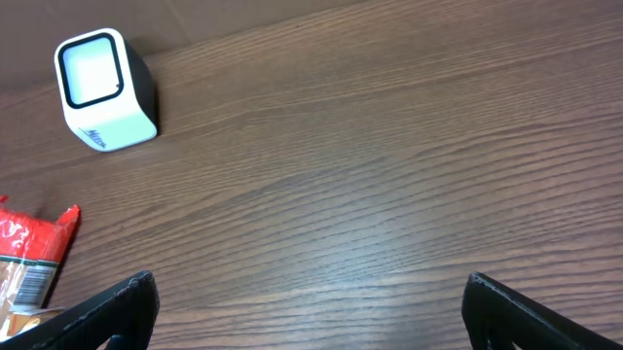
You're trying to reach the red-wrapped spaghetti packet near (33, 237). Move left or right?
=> left
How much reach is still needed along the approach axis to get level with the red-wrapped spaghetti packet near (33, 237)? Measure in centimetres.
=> 20.2 cm
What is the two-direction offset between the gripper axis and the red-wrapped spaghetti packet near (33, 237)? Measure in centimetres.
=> left: 29.5 cm, then down: 13.0 cm
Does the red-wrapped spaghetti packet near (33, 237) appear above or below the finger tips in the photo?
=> above
